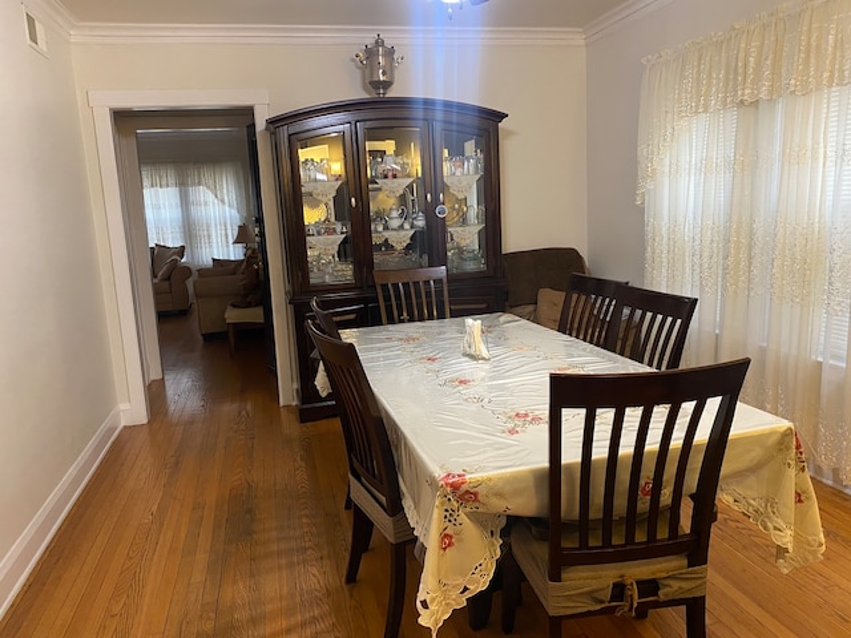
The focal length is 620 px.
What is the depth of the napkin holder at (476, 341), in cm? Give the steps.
Edges: (476, 319), (476, 360)
Real size: about 15.4 cm
Size in pixels = 360 - 319 = 41 px
Distance from the camera = focal length * real size / size in pixels = 620 * 15.4 / 41 = 232.9 cm
